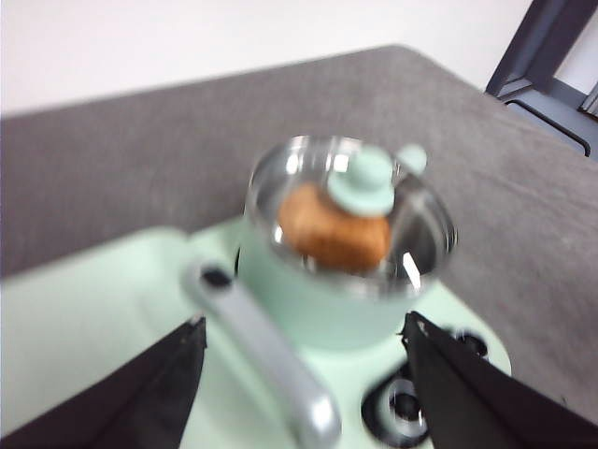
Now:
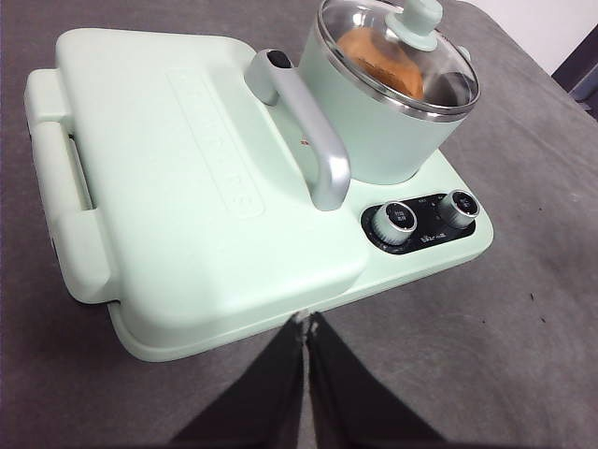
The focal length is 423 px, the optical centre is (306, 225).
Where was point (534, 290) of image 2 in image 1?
[564, 390]
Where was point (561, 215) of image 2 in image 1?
[561, 274]
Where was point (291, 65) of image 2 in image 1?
[232, 281]
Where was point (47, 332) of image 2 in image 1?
out of view
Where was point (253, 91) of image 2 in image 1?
[195, 308]
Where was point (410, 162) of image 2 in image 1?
[398, 321]
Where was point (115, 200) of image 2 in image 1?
out of view
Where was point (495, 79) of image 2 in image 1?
[447, 126]
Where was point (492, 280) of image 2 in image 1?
hidden
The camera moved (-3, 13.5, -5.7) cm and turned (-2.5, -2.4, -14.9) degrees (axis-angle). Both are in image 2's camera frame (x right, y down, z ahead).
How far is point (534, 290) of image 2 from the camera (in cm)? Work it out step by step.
Match in image 1: (564, 390)
Lens distortion: small
With the camera's turn undone = (564, 390) rotated by (2.5, 2.4, 14.9) degrees = (534, 436)
Disparity in y = 436 - 290 = 146 px
Pixels from centre = 436 - 225 = 211 px
Depth = (focal length · move down - pixels from centre · move ahead) / disparity = (423 · 13.5 - 211 · (-5.7)) / 146 = (5710.5 - (-1202.7)) / 146 = 6913.2 / 146 = 47.4 cm
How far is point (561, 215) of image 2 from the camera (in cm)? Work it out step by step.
Match in image 1: (561, 274)
Lens distortion: small
With the camera's turn undone = (561, 274) rotated by (2.5, 2.4, 14.9) degrees = (564, 324)
Disparity in y = 324 - 215 = 109 px
Pixels from centre = 324 - 225 = 99 px
Depth = (focal length · move down - pixels from centre · move ahead) / disparity = (423 · 13.5 - 99 · (-5.7)) / 109 = (5710.5 - (-564.3)) / 109 = 6274.8 / 109 = 57.6 cm
